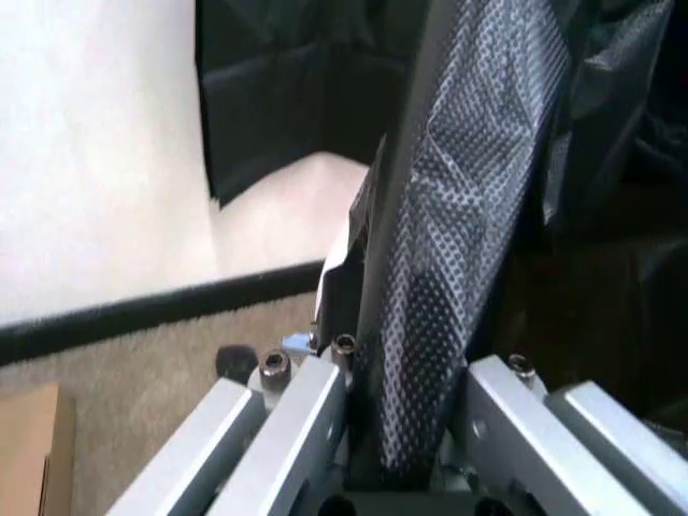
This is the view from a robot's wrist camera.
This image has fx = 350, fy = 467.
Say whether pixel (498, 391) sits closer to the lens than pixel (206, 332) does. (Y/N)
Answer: Y
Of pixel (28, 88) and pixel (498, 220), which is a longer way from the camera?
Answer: pixel (28, 88)
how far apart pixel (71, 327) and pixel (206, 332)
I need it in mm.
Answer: 174
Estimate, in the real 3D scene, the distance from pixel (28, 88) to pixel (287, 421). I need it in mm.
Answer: 393
